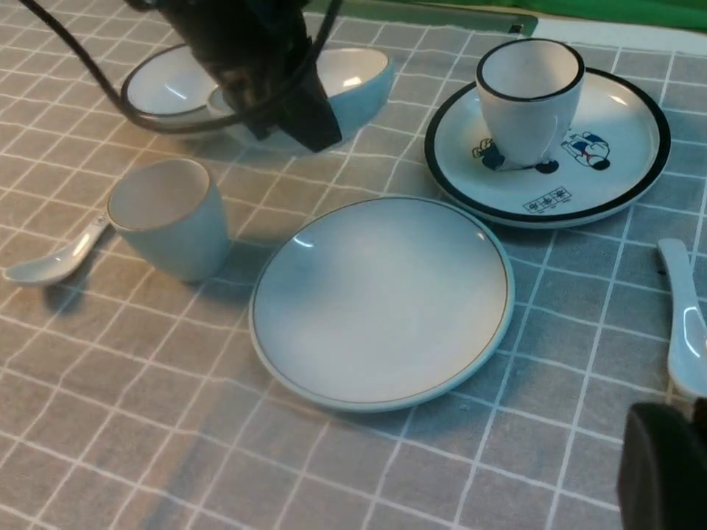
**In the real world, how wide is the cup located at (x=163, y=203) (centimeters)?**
The cup located at (x=163, y=203): about 6.7 cm.

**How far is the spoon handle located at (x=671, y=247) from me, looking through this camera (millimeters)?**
About 471 mm.

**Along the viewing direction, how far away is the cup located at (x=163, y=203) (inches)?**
I'd estimate 19.0 in.

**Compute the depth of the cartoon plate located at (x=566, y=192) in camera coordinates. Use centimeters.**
It's about 51.6 cm away.

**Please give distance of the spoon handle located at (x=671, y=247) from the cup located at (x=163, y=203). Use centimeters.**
Roughly 36.2 cm.

